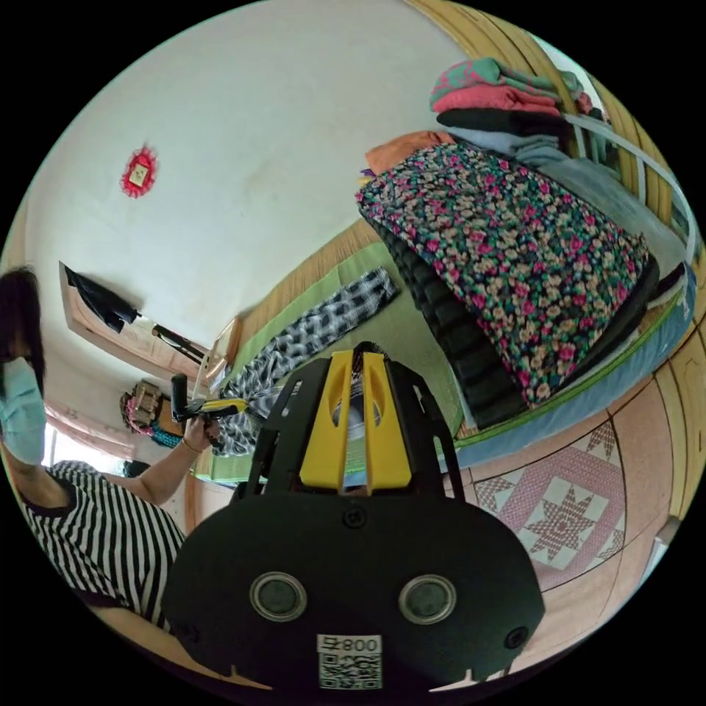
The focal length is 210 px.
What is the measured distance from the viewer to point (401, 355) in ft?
1.49

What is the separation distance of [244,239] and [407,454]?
1.21m

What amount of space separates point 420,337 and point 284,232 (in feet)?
2.92

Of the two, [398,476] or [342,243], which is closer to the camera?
[398,476]

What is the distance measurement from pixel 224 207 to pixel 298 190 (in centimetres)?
37.9

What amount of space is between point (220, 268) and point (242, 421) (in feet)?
2.87

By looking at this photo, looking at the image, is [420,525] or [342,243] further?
[342,243]

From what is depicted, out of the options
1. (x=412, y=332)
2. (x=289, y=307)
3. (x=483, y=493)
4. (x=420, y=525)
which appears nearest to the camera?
(x=420, y=525)

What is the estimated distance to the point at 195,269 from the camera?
37.30 inches

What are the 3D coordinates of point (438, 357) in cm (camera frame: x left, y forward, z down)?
(-16.7, 39.9, -0.6)

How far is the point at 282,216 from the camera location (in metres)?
0.82

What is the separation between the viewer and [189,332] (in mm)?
1331

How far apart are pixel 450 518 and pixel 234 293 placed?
4.651ft

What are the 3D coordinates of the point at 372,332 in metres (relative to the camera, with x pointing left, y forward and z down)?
(-0.043, 0.536, -0.073)

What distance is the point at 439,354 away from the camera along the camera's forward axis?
399 mm

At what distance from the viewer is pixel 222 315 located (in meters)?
1.24

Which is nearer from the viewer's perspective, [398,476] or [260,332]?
[398,476]

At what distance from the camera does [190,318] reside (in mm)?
1223

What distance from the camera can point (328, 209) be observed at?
821 mm

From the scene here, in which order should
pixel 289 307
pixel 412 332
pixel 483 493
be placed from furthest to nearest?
1. pixel 289 307
2. pixel 483 493
3. pixel 412 332

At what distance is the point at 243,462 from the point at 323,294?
70.9 centimetres

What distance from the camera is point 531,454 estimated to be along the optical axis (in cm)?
59.3

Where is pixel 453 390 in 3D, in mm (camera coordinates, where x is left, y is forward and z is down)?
(-180, 354, 57)
